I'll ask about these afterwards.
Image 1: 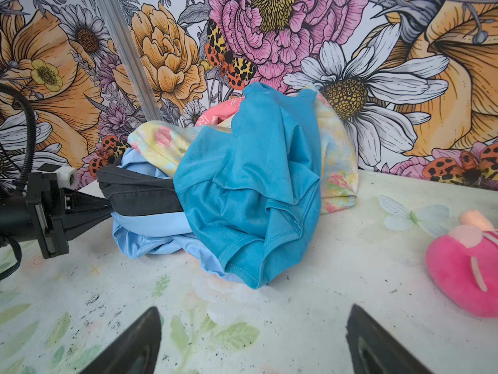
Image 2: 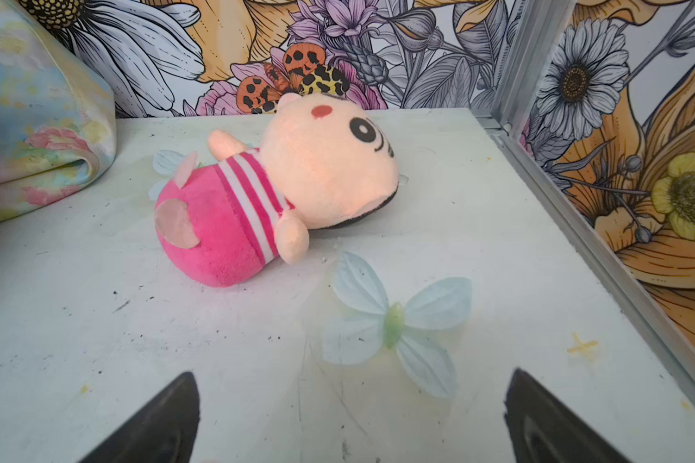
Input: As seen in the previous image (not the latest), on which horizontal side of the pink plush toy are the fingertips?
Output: left
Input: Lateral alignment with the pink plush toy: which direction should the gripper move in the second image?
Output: left
